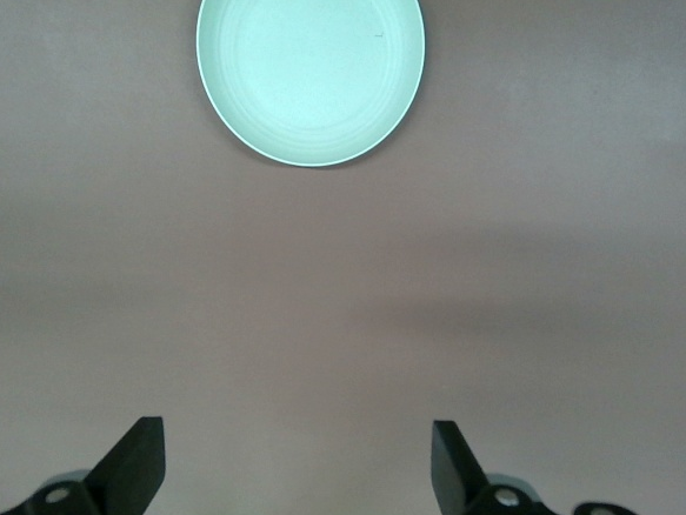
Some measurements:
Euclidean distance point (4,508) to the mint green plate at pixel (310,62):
71.3 centimeters
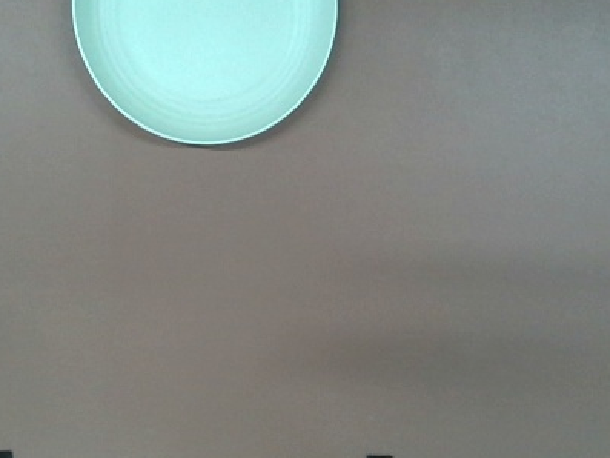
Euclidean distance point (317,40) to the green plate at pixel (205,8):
10.3 centimeters
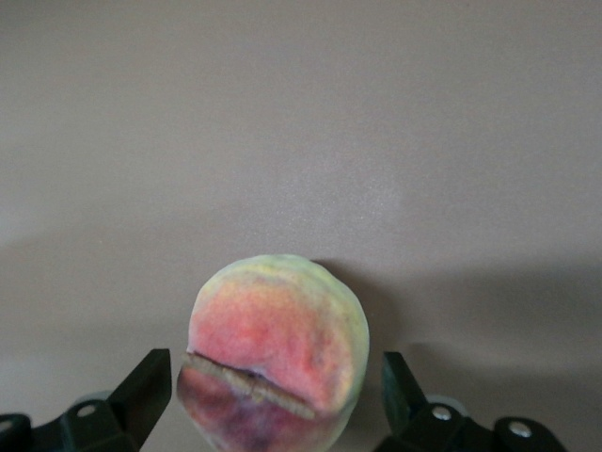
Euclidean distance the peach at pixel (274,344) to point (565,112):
15.9 centimeters
